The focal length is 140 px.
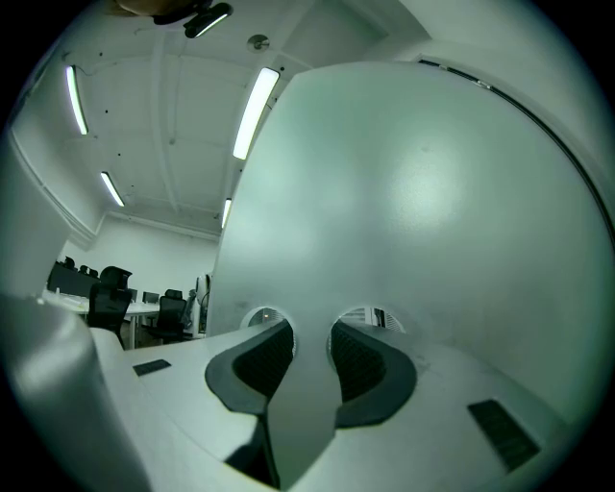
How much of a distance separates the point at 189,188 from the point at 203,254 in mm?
1913

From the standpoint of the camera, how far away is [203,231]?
3.832 metres

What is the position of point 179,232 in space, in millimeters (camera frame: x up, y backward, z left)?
(438, -3483, 3893)

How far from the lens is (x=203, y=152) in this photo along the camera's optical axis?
207.6 centimetres

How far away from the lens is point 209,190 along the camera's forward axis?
2.976m

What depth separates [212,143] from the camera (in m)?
1.980

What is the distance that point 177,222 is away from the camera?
3423 mm

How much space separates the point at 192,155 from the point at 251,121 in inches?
73.58

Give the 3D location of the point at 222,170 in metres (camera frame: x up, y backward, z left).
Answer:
(1.589, -2.560, 1.806)

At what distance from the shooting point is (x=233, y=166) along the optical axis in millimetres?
2514

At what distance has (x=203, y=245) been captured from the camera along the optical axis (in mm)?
3831

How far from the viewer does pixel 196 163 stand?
2246 millimetres

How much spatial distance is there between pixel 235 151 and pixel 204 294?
1.740 metres
